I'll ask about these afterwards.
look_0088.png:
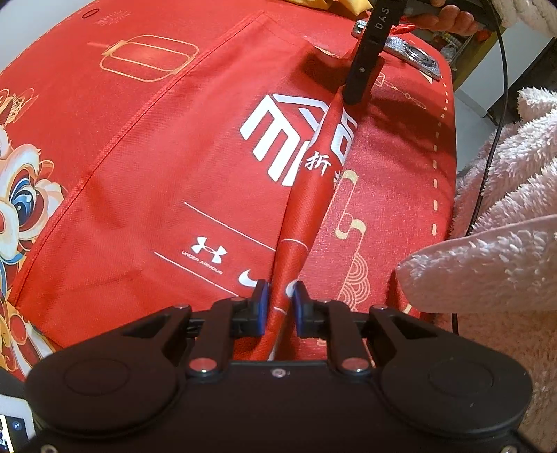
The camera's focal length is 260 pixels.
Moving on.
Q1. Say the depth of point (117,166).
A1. Approx. 17.0 centimeters

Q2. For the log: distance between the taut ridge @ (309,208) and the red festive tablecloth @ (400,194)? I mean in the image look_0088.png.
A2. Approx. 8.8 centimeters

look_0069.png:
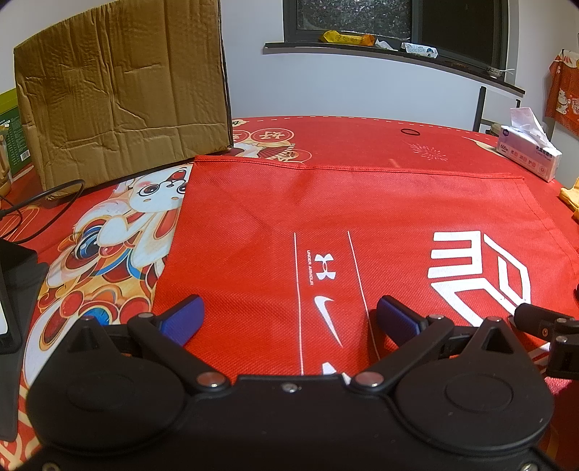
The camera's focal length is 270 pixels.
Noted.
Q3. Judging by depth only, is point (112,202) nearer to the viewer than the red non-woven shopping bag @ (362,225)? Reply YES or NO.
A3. NO

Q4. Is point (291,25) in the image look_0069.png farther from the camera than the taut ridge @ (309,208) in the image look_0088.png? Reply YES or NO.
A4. YES

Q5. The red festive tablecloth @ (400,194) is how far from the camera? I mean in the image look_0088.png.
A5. Approx. 20.2 centimeters

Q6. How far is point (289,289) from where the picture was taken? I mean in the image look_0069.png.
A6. Approx. 15.8 centimeters

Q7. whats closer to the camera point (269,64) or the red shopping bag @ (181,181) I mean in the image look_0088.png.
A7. The red shopping bag @ (181,181)

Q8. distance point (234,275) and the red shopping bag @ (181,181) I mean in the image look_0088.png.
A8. Approx. 7.5 centimeters

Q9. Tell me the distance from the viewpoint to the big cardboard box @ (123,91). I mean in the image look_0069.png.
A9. Approx. 24.7 centimeters

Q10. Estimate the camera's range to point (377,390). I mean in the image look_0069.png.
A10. Approx. 5.7 centimeters

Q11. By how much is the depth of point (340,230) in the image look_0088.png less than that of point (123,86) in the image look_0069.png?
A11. 6.4 centimeters

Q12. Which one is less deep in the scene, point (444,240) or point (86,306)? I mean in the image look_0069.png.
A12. Point (86,306)

